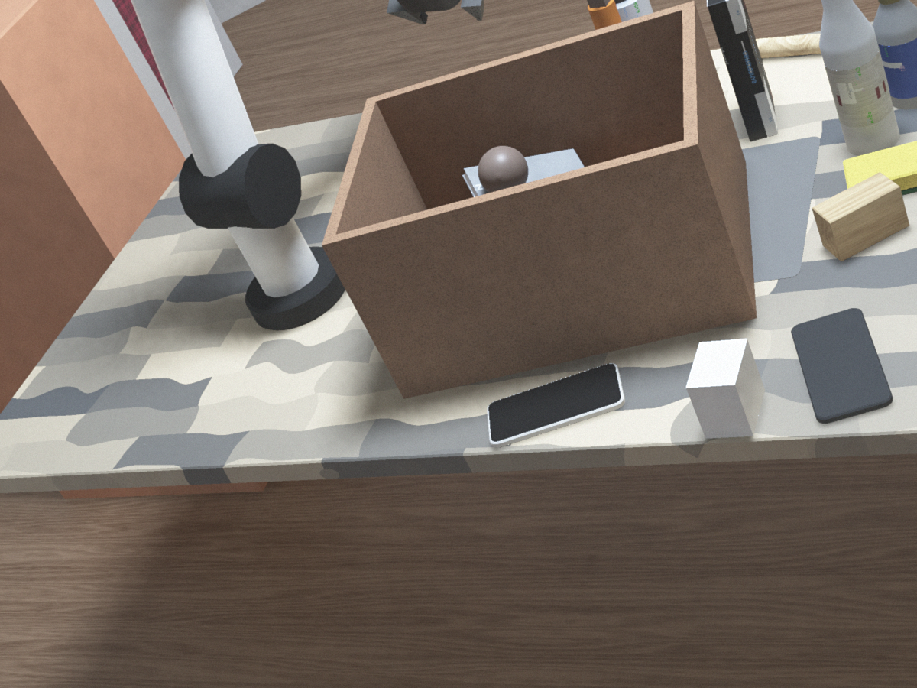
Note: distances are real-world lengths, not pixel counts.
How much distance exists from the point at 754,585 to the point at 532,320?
2.385ft

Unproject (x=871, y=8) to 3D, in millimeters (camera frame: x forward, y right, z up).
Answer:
(3212, 886, 719)

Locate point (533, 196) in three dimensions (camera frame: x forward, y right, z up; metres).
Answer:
(1.484, 0.074, 0.146)

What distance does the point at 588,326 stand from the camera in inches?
62.19

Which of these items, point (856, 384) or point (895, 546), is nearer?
point (856, 384)

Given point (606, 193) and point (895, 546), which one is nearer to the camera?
point (606, 193)

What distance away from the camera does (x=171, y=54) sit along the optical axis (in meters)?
1.711

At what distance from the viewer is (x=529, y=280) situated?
5.083 ft

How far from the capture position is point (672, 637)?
2.095 m

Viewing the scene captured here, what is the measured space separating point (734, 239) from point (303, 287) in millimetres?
592

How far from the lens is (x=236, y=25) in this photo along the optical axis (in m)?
4.576

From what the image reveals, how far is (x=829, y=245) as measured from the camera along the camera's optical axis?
5.170 feet

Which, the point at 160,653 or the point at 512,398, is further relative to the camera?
the point at 160,653

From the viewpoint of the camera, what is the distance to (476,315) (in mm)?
1586

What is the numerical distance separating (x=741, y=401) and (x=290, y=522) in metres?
1.368

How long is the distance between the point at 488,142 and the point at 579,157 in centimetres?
11.0

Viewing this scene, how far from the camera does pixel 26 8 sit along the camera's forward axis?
7.475 ft
